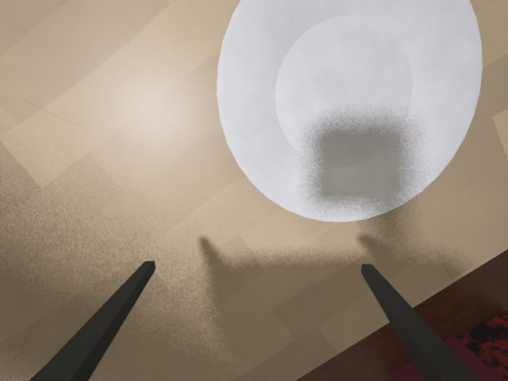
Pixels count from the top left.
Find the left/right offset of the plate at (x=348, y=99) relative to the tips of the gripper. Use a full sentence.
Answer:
Taken left-right from the claw, the plate is located 5.8 cm right.
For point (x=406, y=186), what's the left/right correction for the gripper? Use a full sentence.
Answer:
The left/right gap between the gripper fingers and point (x=406, y=186) measures 10.1 cm right.
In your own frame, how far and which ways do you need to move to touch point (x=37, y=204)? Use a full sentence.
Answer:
I can touch point (x=37, y=204) with my fingertips by moving 14.6 cm left, 1.2 cm up and 4.5 cm forward.
